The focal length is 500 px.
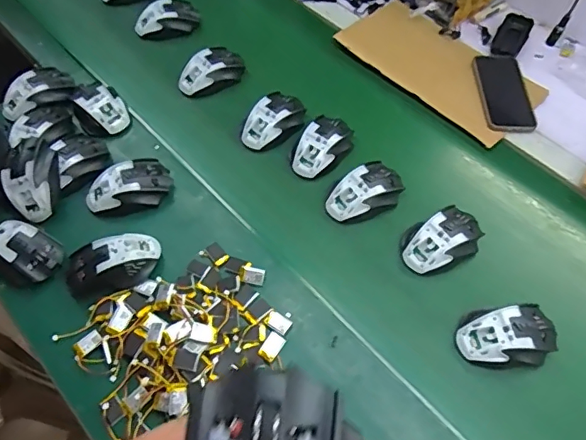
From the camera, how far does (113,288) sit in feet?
2.089

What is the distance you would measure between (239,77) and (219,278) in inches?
15.07

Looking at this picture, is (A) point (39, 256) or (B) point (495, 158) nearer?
(A) point (39, 256)

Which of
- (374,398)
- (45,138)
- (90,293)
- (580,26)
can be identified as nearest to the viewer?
(374,398)

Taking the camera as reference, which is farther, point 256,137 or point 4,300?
point 256,137

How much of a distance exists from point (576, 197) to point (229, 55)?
59.4 centimetres

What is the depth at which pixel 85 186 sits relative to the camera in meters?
0.737

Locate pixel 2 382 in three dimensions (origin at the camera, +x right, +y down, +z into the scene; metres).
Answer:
(-0.511, 0.286, 0.879)

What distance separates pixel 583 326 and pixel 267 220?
0.451m

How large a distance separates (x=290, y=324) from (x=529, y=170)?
441 millimetres

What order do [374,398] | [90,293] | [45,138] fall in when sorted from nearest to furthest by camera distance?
[374,398], [90,293], [45,138]

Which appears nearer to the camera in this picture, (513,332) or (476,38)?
(513,332)

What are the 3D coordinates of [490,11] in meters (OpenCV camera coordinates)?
(0.375, -0.397, 0.950)

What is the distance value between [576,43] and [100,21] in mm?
899

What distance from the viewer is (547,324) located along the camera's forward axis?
1.994 feet

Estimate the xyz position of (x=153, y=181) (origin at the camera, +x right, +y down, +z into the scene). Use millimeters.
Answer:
(-199, -55, 712)

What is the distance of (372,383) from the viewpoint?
0.575m

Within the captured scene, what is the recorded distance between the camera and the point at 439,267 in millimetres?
656

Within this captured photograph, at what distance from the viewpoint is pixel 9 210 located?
0.708m

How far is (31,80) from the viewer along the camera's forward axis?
2.665 ft

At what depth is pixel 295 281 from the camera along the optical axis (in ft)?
2.135

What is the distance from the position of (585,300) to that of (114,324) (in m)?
0.613

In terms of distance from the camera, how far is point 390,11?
37.11 inches
